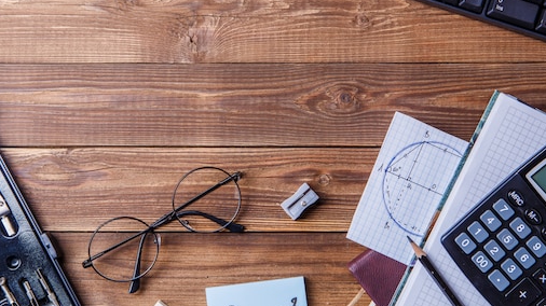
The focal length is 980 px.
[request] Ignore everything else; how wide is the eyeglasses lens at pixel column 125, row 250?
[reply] Around 4.9 cm, I'd say.
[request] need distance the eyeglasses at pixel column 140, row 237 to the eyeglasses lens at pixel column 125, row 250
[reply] 1.6 cm
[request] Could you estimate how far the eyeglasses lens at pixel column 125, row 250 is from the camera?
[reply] It's about 77.1 cm away.
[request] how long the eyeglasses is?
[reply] Probably 14.2 cm.
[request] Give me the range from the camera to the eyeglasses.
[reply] 77.1 cm.
